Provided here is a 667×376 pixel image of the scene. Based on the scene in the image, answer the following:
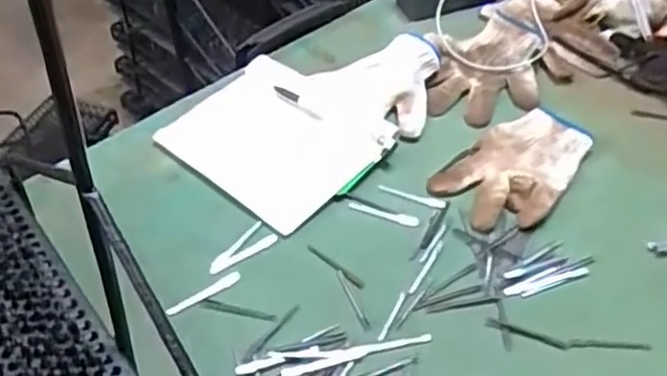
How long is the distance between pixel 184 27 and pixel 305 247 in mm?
888

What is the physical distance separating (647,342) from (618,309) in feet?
0.117

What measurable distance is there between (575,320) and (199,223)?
35.2 cm

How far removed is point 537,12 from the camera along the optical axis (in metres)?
0.913

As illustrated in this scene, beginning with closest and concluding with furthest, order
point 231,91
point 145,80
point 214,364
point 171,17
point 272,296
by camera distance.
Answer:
point 214,364, point 272,296, point 231,91, point 171,17, point 145,80

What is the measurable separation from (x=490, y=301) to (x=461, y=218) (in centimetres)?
9.9

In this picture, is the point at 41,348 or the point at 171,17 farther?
the point at 171,17

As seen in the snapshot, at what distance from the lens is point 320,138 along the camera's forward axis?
29.15 inches

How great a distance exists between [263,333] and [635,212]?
1.250ft

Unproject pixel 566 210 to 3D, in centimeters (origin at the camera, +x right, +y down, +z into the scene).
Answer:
(22.5, 2.2, 68.0)

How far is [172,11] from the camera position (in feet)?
4.662

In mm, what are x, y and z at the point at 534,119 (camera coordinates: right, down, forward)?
(218, -75, 763)

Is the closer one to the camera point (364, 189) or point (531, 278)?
point (531, 278)

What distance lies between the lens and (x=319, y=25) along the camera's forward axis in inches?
35.67

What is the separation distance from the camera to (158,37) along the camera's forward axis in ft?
4.978

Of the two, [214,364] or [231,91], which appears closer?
[214,364]

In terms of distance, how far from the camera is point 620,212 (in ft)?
2.246

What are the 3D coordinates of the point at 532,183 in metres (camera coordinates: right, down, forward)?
(0.194, -0.005, 0.685)

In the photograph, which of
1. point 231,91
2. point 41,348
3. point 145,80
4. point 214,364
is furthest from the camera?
point 145,80

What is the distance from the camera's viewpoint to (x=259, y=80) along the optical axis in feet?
2.609

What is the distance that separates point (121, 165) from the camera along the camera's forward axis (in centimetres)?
72.9

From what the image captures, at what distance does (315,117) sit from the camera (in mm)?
760

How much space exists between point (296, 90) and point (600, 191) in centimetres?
34.0
